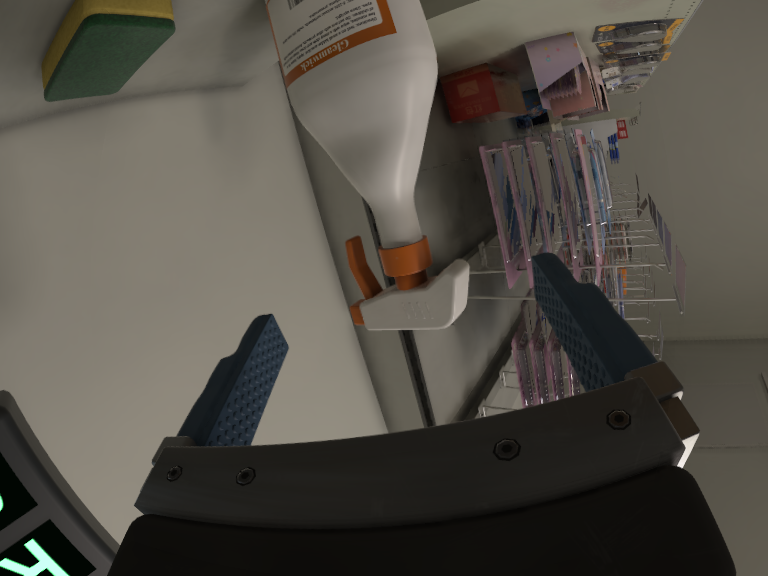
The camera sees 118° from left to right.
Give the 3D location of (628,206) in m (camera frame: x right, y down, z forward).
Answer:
(1.743, -0.581, 2.228)

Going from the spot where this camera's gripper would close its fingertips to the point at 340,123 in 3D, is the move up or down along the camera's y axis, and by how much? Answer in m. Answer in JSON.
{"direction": "up", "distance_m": 0.105}

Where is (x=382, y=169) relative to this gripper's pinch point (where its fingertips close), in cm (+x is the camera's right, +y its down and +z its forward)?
(-0.8, -7.6, 5.5)

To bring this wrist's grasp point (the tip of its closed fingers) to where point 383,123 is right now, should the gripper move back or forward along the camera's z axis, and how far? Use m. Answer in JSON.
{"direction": "forward", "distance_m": 0.042}

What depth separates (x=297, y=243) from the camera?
0.476m

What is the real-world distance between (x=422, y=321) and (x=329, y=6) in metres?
0.206

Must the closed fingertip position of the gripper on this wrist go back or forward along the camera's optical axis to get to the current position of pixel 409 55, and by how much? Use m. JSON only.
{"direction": "forward", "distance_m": 0.019}

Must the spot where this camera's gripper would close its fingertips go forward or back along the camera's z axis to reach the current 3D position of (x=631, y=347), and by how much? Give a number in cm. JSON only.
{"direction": "back", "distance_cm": 7.3}

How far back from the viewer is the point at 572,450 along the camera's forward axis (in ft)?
0.170

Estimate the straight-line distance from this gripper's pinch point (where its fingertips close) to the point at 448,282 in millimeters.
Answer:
76

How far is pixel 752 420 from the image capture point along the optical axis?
1.306 meters

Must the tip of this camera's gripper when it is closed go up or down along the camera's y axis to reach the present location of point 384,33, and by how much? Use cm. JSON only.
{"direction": "up", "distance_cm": 14.3}

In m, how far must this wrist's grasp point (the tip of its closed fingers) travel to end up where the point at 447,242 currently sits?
0.502

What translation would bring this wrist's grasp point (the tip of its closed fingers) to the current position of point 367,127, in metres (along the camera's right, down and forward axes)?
(-0.017, -0.099, 0.046)

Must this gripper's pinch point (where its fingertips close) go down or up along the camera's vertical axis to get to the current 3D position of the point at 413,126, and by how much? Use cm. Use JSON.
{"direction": "up", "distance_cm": 9.9}

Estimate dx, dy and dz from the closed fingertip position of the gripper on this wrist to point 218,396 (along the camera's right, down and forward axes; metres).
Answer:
(-0.062, 0.029, -0.042)

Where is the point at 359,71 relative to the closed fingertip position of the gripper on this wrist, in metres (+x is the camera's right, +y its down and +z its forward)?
(-0.021, -0.126, 0.027)

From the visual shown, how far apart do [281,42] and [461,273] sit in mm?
191

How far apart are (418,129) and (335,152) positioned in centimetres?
5.5

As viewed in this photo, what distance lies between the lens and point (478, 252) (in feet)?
2.204
